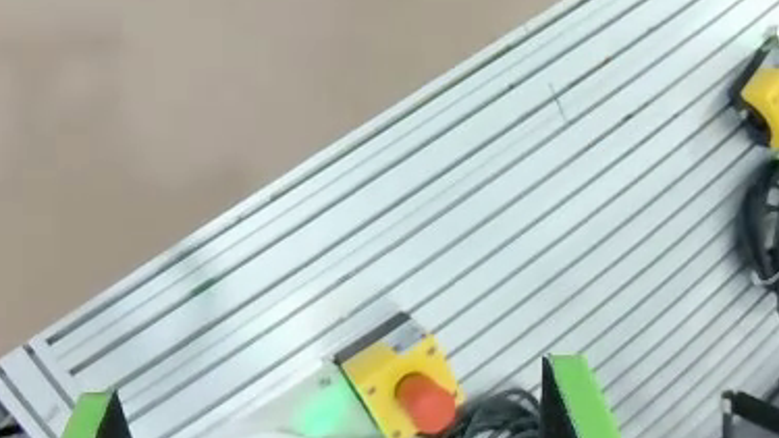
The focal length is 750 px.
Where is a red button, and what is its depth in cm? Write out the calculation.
Location: (431, 405)
Opposite edges: (409, 375), (445, 426)
Span in pixels = sqrt((445 - 409)**2 + (426 - 375)**2) = 62 px
Real span ~ 4.9 cm
Distance from the camera = focal length * real span / span in pixels = 750 * 4.9 / 62 = 59.3 cm
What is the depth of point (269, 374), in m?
0.607
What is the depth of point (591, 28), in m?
0.648
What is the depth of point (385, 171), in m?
0.609
